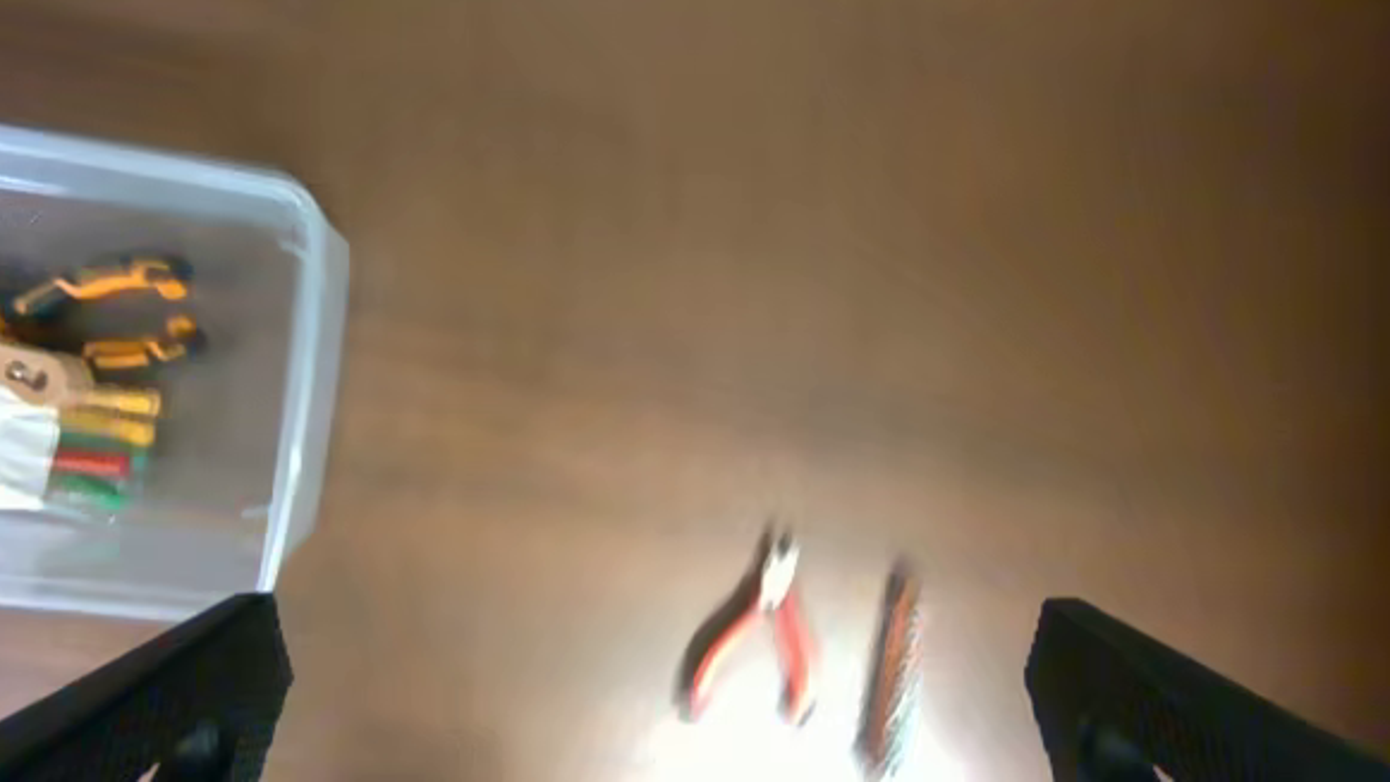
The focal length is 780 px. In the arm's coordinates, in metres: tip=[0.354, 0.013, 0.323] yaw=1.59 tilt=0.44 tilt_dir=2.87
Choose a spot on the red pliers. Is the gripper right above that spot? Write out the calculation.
Red pliers: pixel (764, 599)
Spot straight below the gripper: (569, 406)
Gap right in the image ≈ 0.110 m
Gap up in the image ≈ -0.108 m
Image right, in the arm's axes = (cos(yaw), sin(yaw)) = (cos(1.59), sin(1.59)) = (-0.019, 1.000)
Image up, in the arm's axes = (-sin(yaw), cos(yaw)) = (-1.000, -0.019)
Move = gap right * image right + gap up * image up = 0.110 * (-0.019, 1.000) + (-0.108) * (-1.000, -0.019) = (0.106, 0.112) m
Goal = tip + move = (0.354, 0.013) + (0.106, 0.112) = (0.460, 0.125) m
Length of the move = sqrt(0.106^2 + 0.112^2) = 0.154 m
Lined up (within 0.02 m)? 0.154 >= 0.02, so no
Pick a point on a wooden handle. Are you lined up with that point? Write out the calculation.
Wooden handle: pixel (46, 376)
Spot straight below the gripper: (569, 406)
Gap right in the image ≈ -0.246 m
Gap up in the image ≈ 0.017 m
Image right, in the arm's axes = (cos(yaw), sin(yaw)) = (cos(1.59), sin(1.59)) = (-0.019, 1.000)
Image up, in the arm's axes = (-sin(yaw), cos(yaw)) = (-1.000, -0.019)
Move = gap right * image right + gap up * image up = -0.246 * (-0.019, 1.000) + 0.017 * (-1.000, -0.019) = (-0.012, -0.246) m
Goal = tip + move = (0.354, 0.013) + (-0.012, -0.246) = (0.342, -0.233) m
Length of the move = sqrt((-0.012)^2 + (-0.246)^2) = 0.246 m
Lined up (within 0.02 m)? 0.246 >= 0.02, so no
